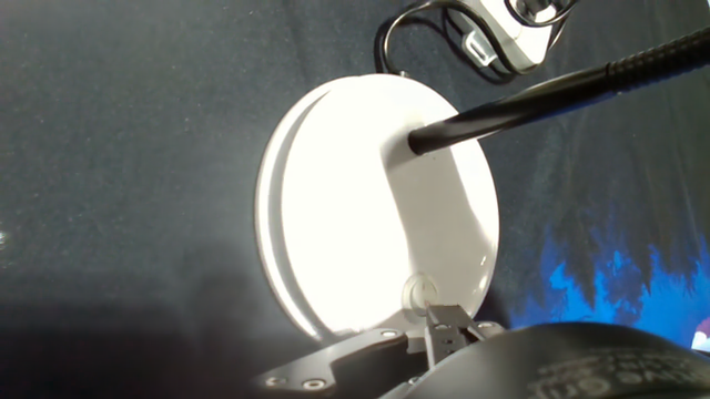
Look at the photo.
From the viewpoint of this photo, the spot at pixel 615,247 is 416 mm away.
Between the spot at pixel 227,334 and the spot at pixel 553,202, the object deeper in the scene is the spot at pixel 553,202.
The actual distance between the spot at pixel 595,193 and the spot at pixel 384,38 is close to 234 mm.
